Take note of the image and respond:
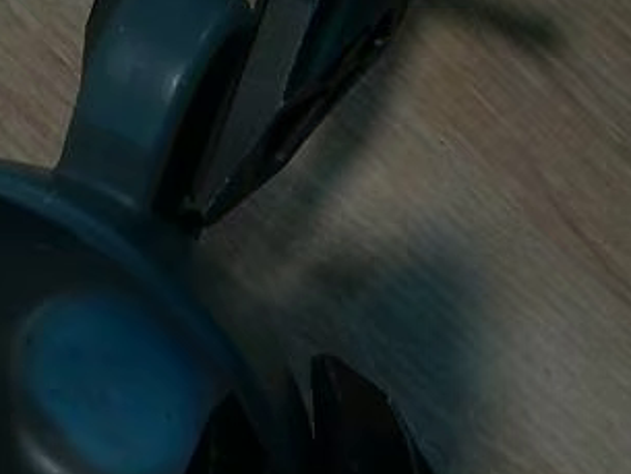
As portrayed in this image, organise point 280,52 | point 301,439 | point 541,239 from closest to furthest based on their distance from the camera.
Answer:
point 301,439 < point 280,52 < point 541,239

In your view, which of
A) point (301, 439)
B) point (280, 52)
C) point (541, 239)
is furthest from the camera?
point (541, 239)

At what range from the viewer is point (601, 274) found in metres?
0.221

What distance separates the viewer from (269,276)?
216mm

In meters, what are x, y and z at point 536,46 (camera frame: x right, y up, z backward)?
(0.059, 0.051, -0.239)

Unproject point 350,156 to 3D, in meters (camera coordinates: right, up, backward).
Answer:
(0.009, 0.021, -0.229)

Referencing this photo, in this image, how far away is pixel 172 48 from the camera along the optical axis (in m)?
0.099

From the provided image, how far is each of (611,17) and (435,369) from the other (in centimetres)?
10.9

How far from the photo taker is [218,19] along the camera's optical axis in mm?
106

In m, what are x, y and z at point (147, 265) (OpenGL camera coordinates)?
(-0.015, -0.003, -0.074)

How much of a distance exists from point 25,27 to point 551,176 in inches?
5.75

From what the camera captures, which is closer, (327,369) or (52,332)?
(327,369)

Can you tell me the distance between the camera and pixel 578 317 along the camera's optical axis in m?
0.217

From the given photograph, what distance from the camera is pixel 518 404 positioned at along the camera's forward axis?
0.211m

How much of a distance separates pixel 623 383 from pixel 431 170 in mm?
71

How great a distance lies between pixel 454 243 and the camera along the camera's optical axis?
22.2cm

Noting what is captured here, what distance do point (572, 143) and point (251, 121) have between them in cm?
13.5

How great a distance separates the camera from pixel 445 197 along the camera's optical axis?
0.225 m

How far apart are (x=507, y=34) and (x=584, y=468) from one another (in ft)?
0.381

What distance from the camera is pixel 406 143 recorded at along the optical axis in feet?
0.755

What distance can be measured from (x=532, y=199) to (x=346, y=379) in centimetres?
14.7

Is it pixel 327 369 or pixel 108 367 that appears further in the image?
pixel 108 367

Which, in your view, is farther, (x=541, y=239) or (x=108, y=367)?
(x=541, y=239)
